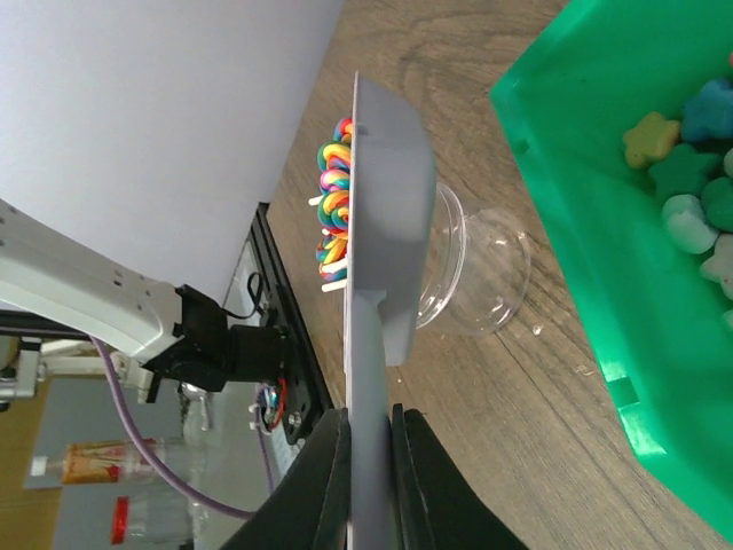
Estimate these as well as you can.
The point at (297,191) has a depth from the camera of 58.1 cm.
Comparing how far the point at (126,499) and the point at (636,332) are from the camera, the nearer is the point at (636,332).
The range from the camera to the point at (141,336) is 39.3 cm.
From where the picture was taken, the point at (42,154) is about 58.4 cm away.
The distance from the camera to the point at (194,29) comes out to 55.8 cm.
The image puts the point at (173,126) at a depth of 61.7 cm.
